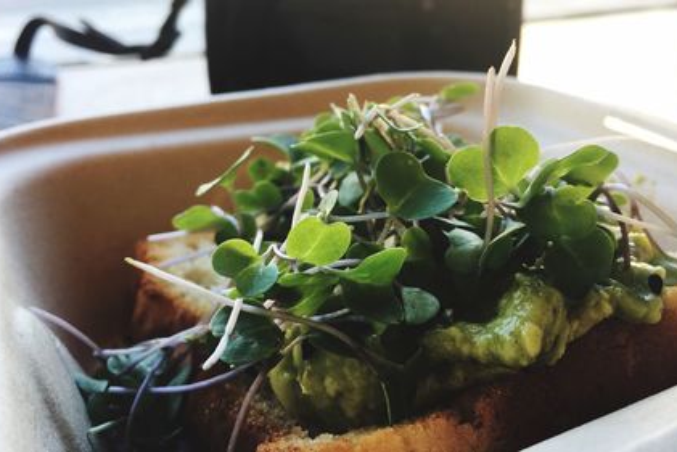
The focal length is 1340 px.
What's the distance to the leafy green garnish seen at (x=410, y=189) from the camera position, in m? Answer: Approximately 0.247 m.
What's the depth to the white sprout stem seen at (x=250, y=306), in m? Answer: Its depth is about 0.238 m.
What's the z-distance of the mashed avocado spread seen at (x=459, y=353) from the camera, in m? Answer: That's 0.225 m.
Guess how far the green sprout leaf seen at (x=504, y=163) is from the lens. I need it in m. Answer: Roughly 0.239 m.
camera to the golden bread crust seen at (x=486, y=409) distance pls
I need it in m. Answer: The golden bread crust seen at (x=486, y=409) sits about 0.229 m away.
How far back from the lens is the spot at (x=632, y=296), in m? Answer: It's about 0.238 m away.
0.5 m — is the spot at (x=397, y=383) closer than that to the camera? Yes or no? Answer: yes
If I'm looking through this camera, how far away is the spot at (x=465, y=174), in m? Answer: About 0.242 m from the camera.
